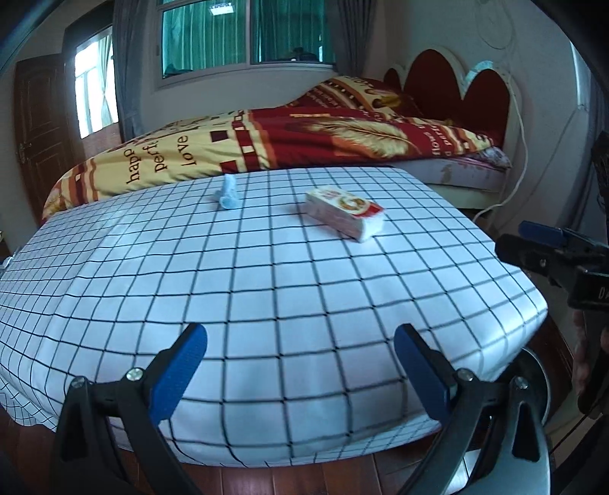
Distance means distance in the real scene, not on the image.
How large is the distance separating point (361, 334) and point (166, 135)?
702 millimetres

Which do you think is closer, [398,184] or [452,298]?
[452,298]

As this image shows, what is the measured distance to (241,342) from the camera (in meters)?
0.187

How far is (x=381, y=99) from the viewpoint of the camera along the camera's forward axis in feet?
3.706

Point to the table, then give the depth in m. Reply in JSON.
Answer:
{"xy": [266, 297], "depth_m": 0.227}

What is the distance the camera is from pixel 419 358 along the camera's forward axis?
80mm

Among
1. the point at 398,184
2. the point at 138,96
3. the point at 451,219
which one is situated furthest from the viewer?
the point at 138,96

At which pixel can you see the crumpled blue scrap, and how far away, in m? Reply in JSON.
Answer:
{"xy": [228, 197], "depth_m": 0.366}

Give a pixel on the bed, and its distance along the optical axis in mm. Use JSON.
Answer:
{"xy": [266, 144], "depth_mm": 542}

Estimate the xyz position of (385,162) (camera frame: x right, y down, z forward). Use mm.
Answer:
(256, -282, 599)

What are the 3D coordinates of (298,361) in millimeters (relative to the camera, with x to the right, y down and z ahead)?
(1, 81, 172)

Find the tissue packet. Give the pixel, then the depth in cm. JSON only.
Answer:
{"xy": [342, 213], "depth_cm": 29.7}

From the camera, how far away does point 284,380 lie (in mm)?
159

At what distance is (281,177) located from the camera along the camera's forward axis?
49.3 cm

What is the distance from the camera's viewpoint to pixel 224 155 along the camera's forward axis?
1.750 ft

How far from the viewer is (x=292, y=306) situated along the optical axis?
217mm

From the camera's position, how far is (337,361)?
0.171m

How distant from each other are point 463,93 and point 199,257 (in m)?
1.457

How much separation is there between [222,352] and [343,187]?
0.377m

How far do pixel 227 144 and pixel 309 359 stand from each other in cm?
54.8

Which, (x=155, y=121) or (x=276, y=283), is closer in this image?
(x=276, y=283)
